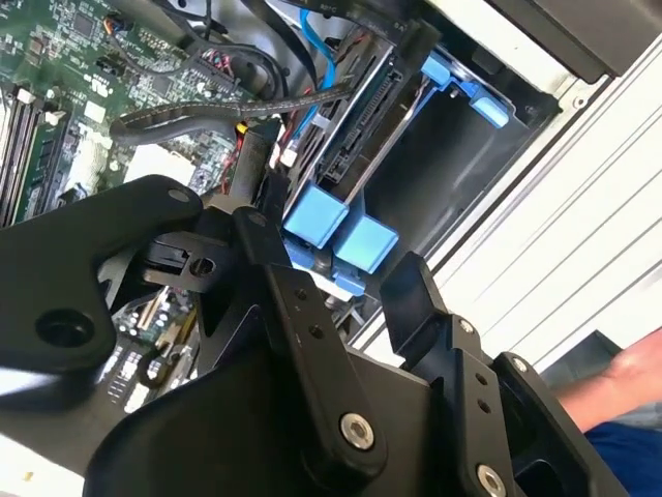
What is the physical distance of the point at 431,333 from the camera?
0.398 feet

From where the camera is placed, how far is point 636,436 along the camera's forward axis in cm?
69.6

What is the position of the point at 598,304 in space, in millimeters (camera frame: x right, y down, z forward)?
(269, 58, 406)

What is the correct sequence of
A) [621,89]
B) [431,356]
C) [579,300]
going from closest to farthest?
1. [431,356]
2. [621,89]
3. [579,300]

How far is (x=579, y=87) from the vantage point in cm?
15.0

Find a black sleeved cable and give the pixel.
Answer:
(207, 108)

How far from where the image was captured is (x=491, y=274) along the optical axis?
391mm

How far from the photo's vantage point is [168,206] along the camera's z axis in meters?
0.10

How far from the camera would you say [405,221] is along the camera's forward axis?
24.1cm

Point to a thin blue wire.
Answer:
(322, 49)

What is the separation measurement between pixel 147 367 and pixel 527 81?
1.227 ft

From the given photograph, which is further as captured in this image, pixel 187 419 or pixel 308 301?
pixel 308 301

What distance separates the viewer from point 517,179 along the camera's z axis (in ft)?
0.56

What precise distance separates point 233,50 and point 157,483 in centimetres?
28.0

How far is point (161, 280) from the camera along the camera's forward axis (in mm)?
98

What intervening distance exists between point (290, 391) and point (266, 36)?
10.98 inches

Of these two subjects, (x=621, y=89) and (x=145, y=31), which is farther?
(x=621, y=89)

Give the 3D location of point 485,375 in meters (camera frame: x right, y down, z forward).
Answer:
(0.038, 0.031, 0.098)

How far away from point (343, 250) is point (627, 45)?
13.6 cm
